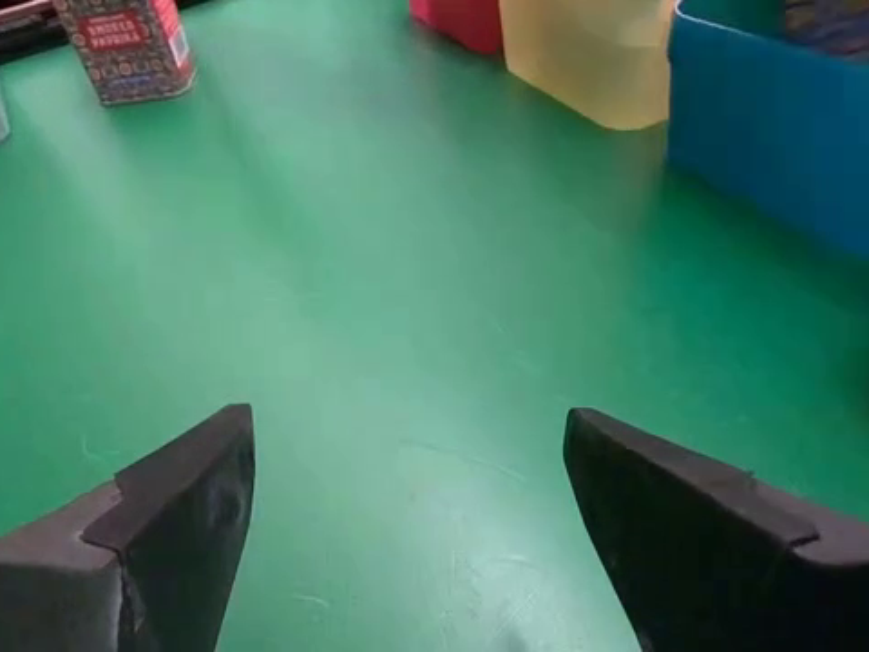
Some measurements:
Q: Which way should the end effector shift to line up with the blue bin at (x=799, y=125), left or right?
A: right
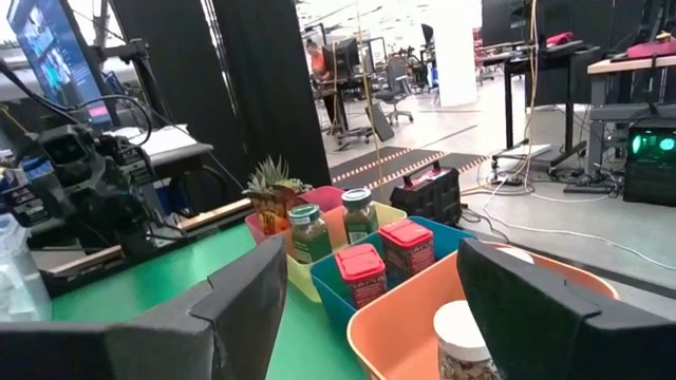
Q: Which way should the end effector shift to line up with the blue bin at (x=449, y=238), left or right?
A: right
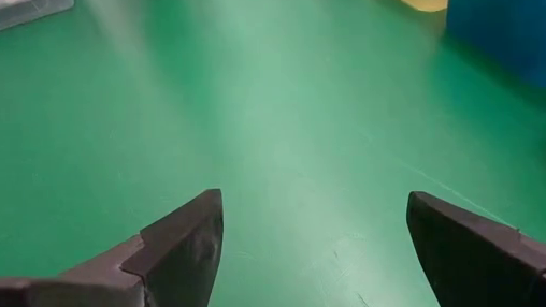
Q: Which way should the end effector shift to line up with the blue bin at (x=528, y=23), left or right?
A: right
